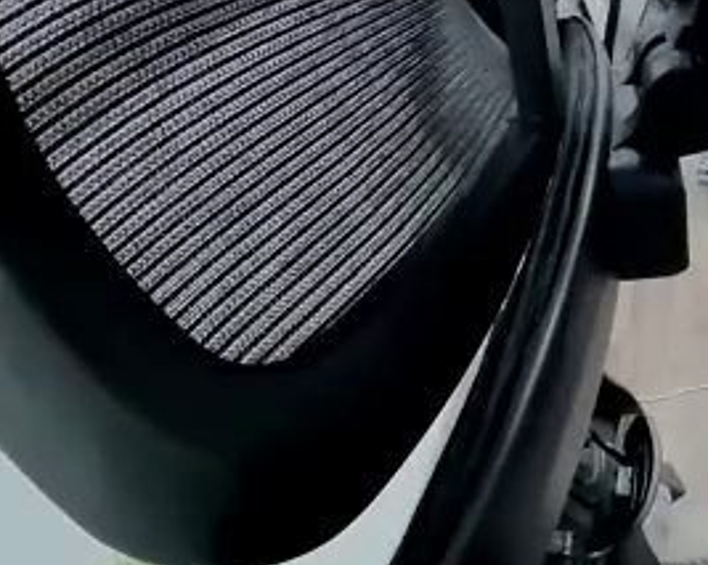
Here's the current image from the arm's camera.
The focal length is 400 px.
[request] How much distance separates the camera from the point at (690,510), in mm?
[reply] Maybe 647 millimeters.
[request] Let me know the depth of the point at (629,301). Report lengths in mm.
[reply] Maybe 1200 millimeters.
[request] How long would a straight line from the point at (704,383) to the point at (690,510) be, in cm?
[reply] roughly 37.3 centimeters
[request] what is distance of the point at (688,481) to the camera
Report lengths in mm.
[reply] 700 millimeters, roughly.
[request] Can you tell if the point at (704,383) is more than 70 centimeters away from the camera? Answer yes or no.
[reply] yes
